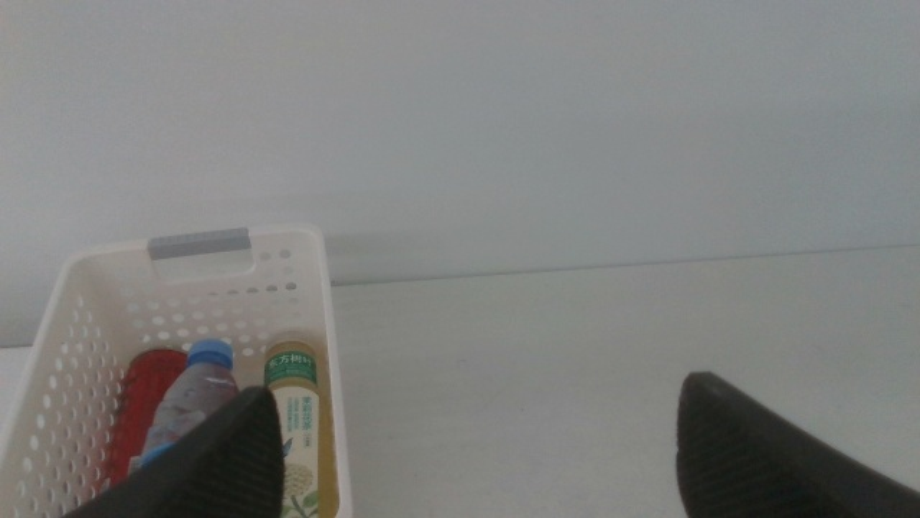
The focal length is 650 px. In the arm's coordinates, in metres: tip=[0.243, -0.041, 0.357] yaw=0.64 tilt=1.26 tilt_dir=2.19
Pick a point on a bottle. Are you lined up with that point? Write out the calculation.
Bottle: at (203, 389)
Going straight down, the gripper lands: below the image
Gap right in the image: about -0.169 m
Gap up in the image: about 0.218 m
Image right, in the arm's axes = (cos(yaw), sin(yaw)) = (cos(0.64), sin(0.64)) = (0.802, 0.597)
Image up, in the arm's axes = (-sin(yaw), cos(yaw)) = (-0.597, 0.802)
Move = gap right * image right + gap up * image up = -0.169 * (0.802, 0.597) + 0.218 * (-0.597, 0.802) = (-0.266, 0.074) m
New position = tip + move = (0.243, -0.041) + (-0.266, 0.074) = (-0.023, 0.033) m
Distance to move = sqrt((-0.266)^2 + 0.074^2) = 0.276 m
Lined up (within 0.02 m)? 0.276 >= 0.02, so no
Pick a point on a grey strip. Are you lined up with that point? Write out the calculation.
Grey strip: at (183, 245)
Going straight down, the gripper lands: below the image
Gap right in the image: about -0.202 m
Gap up in the image: about 0.320 m
Image right, in the arm's axes = (cos(yaw), sin(yaw)) = (cos(0.64), sin(0.64)) = (0.802, 0.597)
Image up, in the arm's axes = (-sin(yaw), cos(yaw)) = (-0.597, 0.802)
Move = gap right * image right + gap up * image up = -0.202 * (0.802, 0.597) + 0.320 * (-0.597, 0.802) = (-0.353, 0.136) m
New position = tip + move = (0.243, -0.041) + (-0.353, 0.136) = (-0.110, 0.095) m
Distance to move = sqrt((-0.353)^2 + 0.136^2) = 0.378 m
Lined up (within 0.02 m)? 0.378 >= 0.02, so no
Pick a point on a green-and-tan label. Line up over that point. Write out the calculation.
Green-and-tan label: at (292, 364)
Going straight down, the gripper lands: below the image
Gap right in the image: about -0.124 m
Gap up in the image: about 0.273 m
Image right, in the arm's axes = (cos(yaw), sin(yaw)) = (cos(0.64), sin(0.64)) = (0.802, 0.597)
Image up, in the arm's axes = (-sin(yaw), cos(yaw)) = (-0.597, 0.802)
Move = gap right * image right + gap up * image up = -0.124 * (0.802, 0.597) + 0.273 * (-0.597, 0.802) = (-0.262, 0.145) m
New position = tip + move = (0.243, -0.041) + (-0.262, 0.145) = (-0.019, 0.104) m
Distance to move = sqrt((-0.262)^2 + 0.145^2) = 0.299 m
Lined up to begin with (within 0.02 m)? 0.299 >= 0.02, so no
